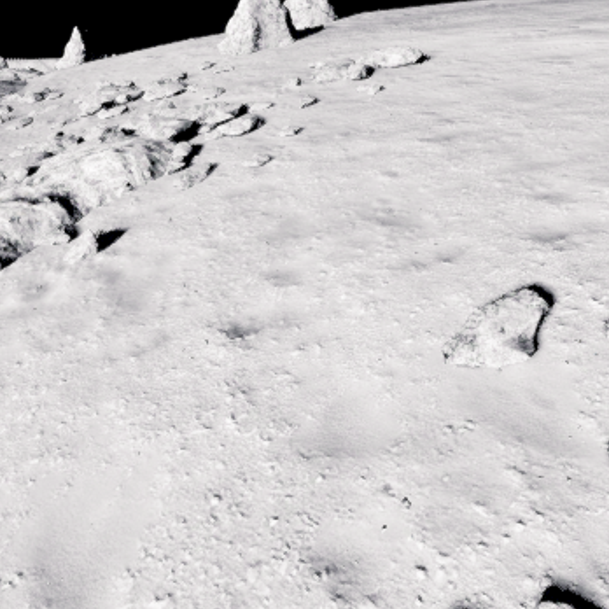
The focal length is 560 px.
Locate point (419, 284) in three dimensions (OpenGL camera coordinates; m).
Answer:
(1.48, 0.28, -7.12)

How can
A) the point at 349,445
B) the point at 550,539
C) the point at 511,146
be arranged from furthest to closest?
the point at 511,146 → the point at 349,445 → the point at 550,539

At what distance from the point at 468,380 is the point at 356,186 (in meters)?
5.09

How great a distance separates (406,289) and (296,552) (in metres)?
3.50

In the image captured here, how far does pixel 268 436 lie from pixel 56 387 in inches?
118

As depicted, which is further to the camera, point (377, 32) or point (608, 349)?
point (377, 32)

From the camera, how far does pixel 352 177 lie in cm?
1016

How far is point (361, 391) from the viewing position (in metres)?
5.94

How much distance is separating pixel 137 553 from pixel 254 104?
502 inches

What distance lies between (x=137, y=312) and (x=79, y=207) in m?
4.49

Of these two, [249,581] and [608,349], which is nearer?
[249,581]

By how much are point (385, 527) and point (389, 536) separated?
0.07 m

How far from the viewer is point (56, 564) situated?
5200mm

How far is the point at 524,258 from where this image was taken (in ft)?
23.2

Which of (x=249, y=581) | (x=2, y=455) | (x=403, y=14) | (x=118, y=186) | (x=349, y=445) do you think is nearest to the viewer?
(x=249, y=581)

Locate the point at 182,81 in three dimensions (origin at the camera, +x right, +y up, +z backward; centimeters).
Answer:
(-440, 819, -2006)

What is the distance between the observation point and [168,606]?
15.3 feet

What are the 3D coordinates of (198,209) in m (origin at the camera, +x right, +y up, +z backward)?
(-1.95, 1.81, -10.44)

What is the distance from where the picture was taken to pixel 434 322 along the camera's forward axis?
649cm

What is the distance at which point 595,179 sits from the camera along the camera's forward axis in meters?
8.23

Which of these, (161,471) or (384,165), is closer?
(161,471)

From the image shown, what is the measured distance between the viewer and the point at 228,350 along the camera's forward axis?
22.7 ft

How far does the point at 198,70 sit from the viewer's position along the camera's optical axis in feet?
72.6
